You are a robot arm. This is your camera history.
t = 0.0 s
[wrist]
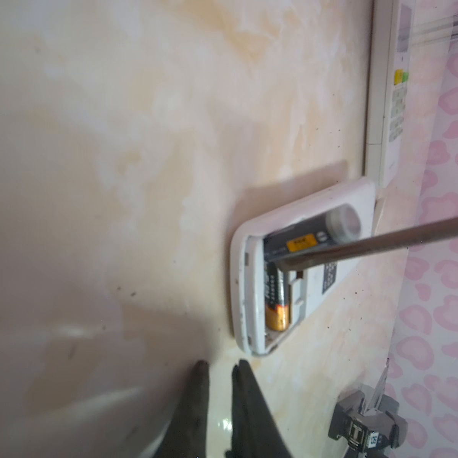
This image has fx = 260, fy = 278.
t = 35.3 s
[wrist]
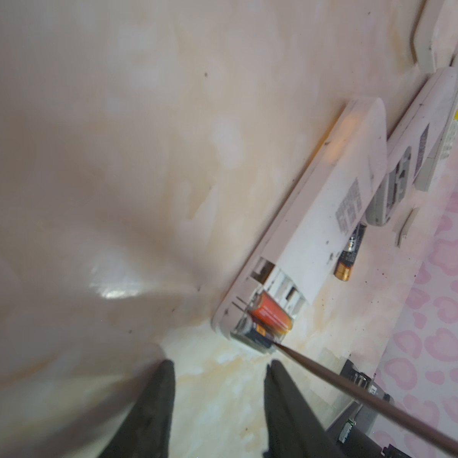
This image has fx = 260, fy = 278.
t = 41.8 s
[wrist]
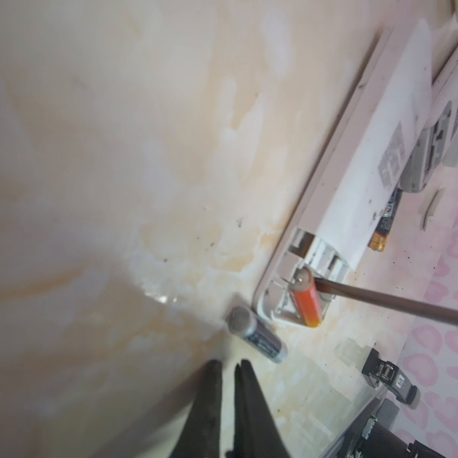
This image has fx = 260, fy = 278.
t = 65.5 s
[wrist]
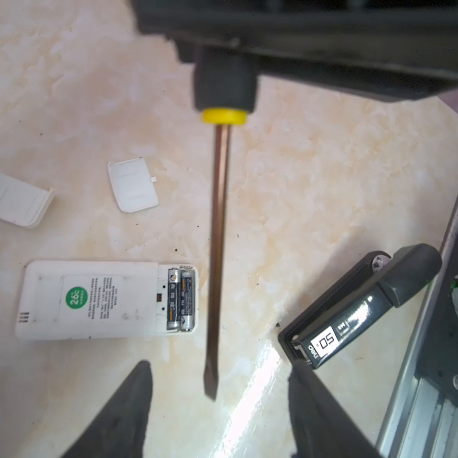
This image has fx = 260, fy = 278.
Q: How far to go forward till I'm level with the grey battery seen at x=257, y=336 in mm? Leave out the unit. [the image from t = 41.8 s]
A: 7
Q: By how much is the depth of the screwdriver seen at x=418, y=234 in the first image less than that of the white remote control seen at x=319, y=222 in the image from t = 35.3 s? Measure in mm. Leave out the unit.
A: 45
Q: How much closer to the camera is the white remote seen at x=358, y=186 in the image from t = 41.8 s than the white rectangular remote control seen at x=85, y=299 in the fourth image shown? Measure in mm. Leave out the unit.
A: 91
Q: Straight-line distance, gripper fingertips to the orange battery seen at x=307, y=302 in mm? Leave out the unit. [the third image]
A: 40
